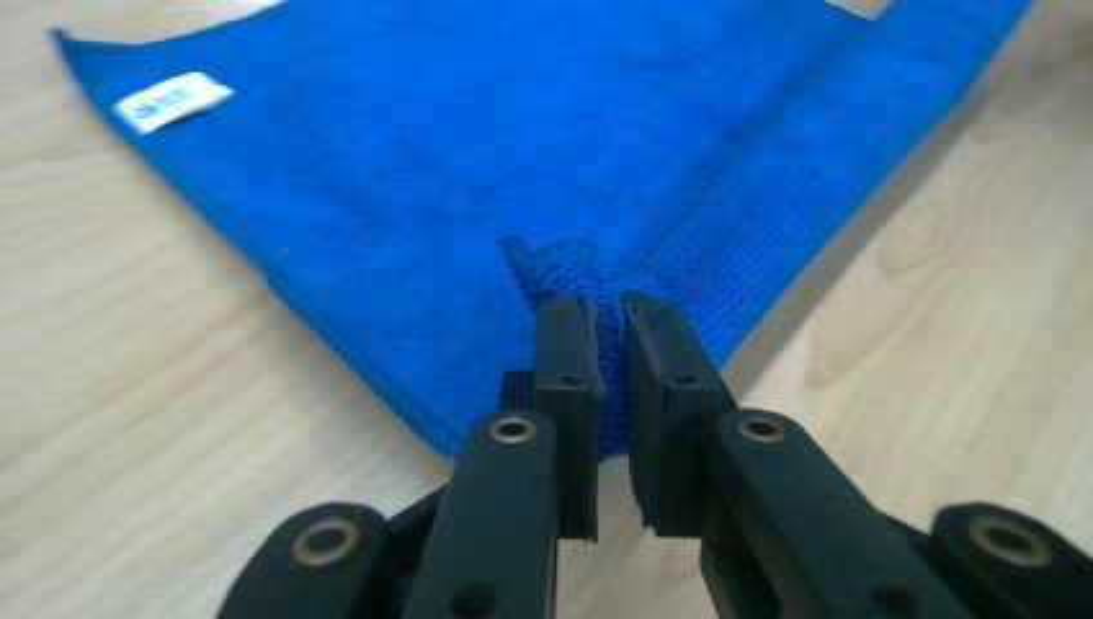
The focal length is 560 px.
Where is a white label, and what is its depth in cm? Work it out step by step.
Pixel: (171, 104)
Edges: (126, 119), (214, 83)
Span in the image = sqrt((214 - 126)^2 + (119 - 83)^2) = 95 px
Actual span: about 3.3 cm
Depth = focal length * actual span / span in the image = 560 * 3.3 / 95 = 19.5 cm
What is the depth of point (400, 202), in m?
0.18
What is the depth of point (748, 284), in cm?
15.7
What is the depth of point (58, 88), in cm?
21.0
